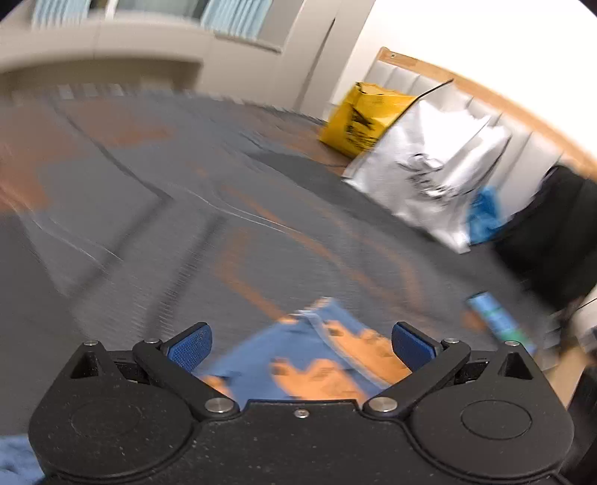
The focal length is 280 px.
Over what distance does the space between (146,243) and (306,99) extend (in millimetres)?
1970

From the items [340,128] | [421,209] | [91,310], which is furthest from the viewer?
[340,128]

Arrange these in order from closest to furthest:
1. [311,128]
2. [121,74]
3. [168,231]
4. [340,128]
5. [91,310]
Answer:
[91,310] < [168,231] < [340,128] < [311,128] < [121,74]

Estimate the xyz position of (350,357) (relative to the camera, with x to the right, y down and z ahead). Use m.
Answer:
(0.044, 0.097, 0.249)

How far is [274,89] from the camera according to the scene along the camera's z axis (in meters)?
1.67

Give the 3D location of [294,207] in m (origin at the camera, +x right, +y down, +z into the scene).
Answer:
(-0.014, -0.079, 0.460)

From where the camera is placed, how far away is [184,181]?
396 mm

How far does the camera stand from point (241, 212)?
0.39m

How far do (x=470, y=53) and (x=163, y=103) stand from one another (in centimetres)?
155.8

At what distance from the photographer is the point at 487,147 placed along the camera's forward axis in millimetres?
484

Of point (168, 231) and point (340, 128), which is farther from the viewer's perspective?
point (340, 128)

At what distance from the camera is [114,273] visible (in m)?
0.22

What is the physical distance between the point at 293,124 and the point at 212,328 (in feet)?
3.36

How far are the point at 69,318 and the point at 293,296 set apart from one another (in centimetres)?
22.1

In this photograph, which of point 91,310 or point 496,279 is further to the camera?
point 496,279

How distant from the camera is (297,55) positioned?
5.103 feet

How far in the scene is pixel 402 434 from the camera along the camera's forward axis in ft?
0.16

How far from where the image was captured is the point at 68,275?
0.19 m

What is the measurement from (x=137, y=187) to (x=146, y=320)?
228 mm

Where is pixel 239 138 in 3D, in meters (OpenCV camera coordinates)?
(-0.164, -0.299, 0.662)

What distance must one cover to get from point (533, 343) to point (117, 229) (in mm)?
749

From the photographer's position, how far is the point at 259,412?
0.186ft

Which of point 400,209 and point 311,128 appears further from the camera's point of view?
point 311,128
